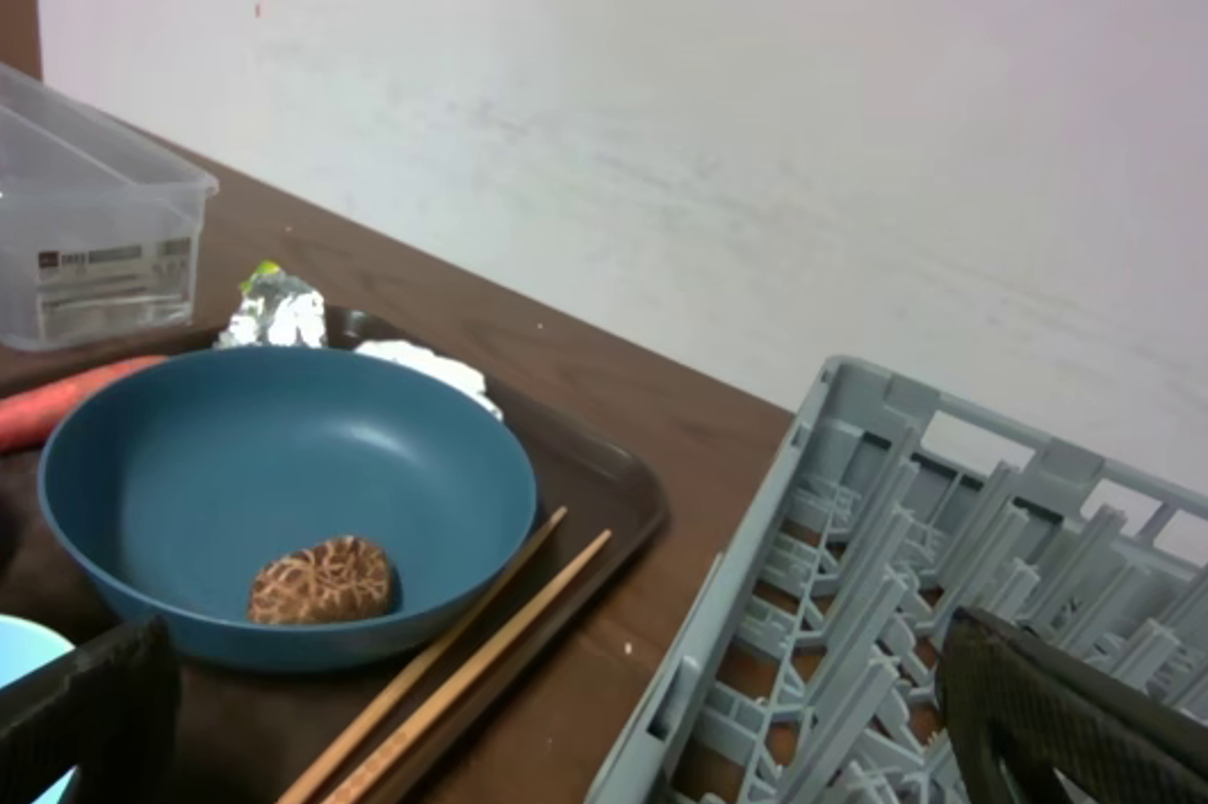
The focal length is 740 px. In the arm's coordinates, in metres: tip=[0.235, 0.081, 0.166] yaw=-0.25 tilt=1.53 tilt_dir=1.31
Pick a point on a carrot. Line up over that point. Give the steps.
Carrot: pixel (10, 424)
Going straight down, the gripper lands: below the picture
Gap right in the picture ≈ -0.233 m
Gap up in the picture ≈ 0.230 m
Picture right, in the arm's axes = (cos(yaw), sin(yaw)) = (cos(-0.25), sin(-0.25)) = (0.969, -0.247)
Picture up, in the arm's axes = (-sin(yaw), cos(yaw)) = (0.247, 0.969)
Move = gap right × picture right + gap up × picture up = -0.233 × (0.969, -0.247) + 0.230 × (0.247, 0.969) = (-0.169, 0.280) m
New position = tip + move = (0.235, 0.081) + (-0.169, 0.280) = (0.066, 0.361) m
Length of the move = √((-0.169)² + 0.280²) = 0.327 m
Already lined up (within 0.02 m)? 0.327 ≥ 0.02, so no
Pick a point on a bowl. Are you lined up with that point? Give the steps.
Bowl: pixel (254, 452)
Going straight down, the gripper lands: below the picture
Gap right in the picture ≈ -0.131 m
Gap up in the picture ≈ 0.261 m
Picture right, in the arm's axes = (cos(yaw), sin(yaw)) = (cos(-0.25), sin(-0.25)) = (0.969, -0.247)
Picture up, in the arm's axes = (-sin(yaw), cos(yaw)) = (0.247, 0.969)
Move = gap right × picture right + gap up × picture up = -0.131 × (0.969, -0.247) + 0.261 × (0.247, 0.969) = (-0.062, 0.285) m
New position = tip + move = (0.235, 0.081) + (-0.062, 0.285) = (0.173, 0.366) m
Length of the move = √((-0.062)² + 0.285²) = 0.292 m
Lined up (within 0.02 m)? 0.292 ≥ 0.02, so no
